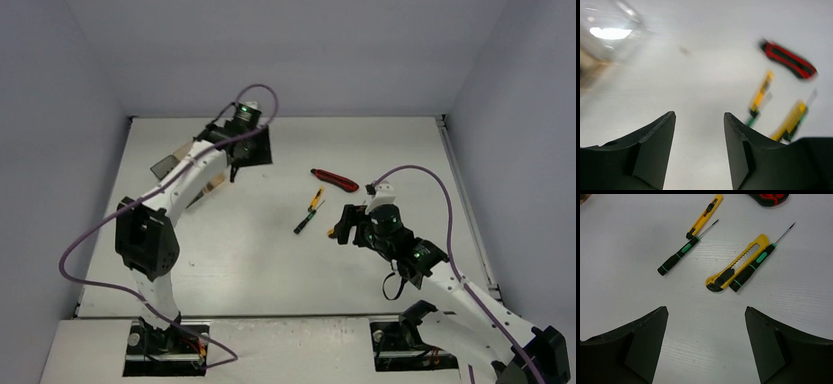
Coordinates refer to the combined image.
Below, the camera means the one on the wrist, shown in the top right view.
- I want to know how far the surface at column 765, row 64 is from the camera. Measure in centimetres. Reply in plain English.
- 32.7 centimetres.
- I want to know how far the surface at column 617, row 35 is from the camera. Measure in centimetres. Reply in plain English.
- 25.8 centimetres.
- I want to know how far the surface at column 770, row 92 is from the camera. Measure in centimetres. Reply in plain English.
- 34.4 centimetres.
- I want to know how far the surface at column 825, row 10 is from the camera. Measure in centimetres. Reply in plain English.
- 33.0 centimetres.
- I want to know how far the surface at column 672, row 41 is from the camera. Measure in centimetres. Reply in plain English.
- 27.8 centimetres.
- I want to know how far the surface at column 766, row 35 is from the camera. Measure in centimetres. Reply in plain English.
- 31.4 centimetres.
